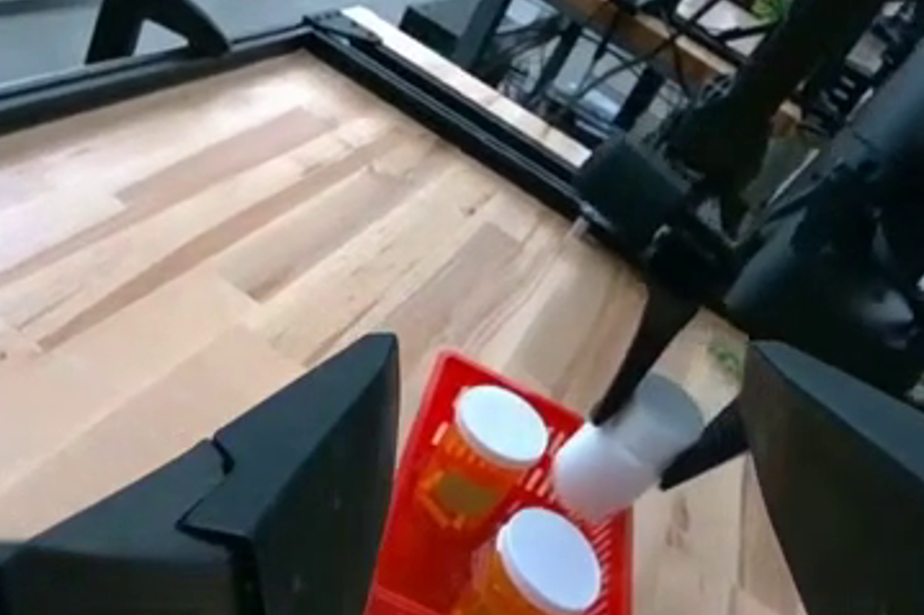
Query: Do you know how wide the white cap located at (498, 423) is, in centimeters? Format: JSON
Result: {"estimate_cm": 4.6}
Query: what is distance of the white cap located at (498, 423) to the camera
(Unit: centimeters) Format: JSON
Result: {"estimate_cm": 38.6}
